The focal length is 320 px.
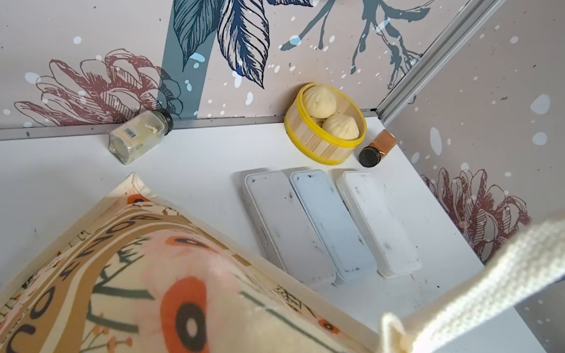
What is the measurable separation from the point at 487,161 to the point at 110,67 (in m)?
0.809

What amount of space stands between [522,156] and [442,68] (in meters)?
0.258

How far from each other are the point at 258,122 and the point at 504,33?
53.2cm

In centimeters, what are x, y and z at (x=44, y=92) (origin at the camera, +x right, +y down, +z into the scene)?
(-35.6, -11.9, 43.6)

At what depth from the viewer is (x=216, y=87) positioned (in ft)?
2.026

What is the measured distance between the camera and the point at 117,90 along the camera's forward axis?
50.3cm

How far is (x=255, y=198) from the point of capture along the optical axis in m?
0.536

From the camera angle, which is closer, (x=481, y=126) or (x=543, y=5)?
(x=543, y=5)

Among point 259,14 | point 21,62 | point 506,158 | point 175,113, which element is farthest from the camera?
point 506,158

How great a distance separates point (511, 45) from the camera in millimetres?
783

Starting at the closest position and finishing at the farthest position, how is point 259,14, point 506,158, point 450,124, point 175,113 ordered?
point 259,14, point 175,113, point 506,158, point 450,124

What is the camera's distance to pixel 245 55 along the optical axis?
0.601 m

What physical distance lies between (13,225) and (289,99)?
1.915 ft

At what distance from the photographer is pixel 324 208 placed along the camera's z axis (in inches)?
23.53

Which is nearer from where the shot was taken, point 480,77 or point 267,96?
point 267,96

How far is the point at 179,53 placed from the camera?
1.714ft

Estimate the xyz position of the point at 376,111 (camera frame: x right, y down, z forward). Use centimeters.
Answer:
(25.2, -16.7, 99.8)

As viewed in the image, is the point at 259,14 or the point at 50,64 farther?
the point at 259,14

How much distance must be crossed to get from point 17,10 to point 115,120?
21.1 cm

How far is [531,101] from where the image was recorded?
76.2 cm

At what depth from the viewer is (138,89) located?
52.6 centimetres

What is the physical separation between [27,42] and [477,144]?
898 millimetres

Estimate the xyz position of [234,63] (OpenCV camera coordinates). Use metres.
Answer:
(-0.093, -0.192, 0.602)
